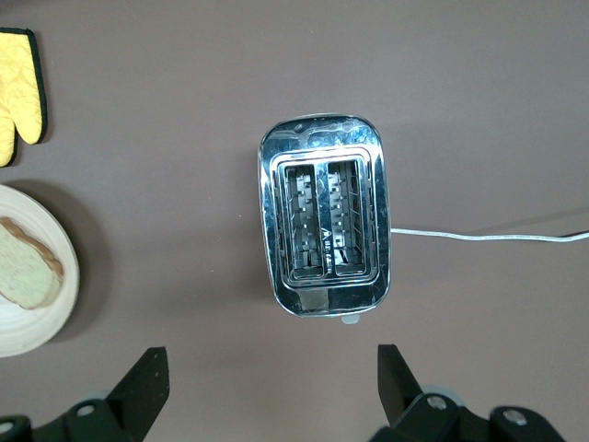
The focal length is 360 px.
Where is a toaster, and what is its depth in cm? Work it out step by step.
Location: (323, 226)
Edges: (316, 115), (335, 316)
Size in the image = sqrt((335 - 316)^2 + (316 - 115)^2) = 202 px
Physical size: about 24.8 cm
Depth = focal length * physical size / size in the image = 360 * 24.8 / 202 = 44.2 cm
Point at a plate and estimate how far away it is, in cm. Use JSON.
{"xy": [28, 323], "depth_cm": 63.4}
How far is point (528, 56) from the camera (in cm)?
57.0
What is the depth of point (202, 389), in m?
0.67
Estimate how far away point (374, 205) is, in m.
0.43
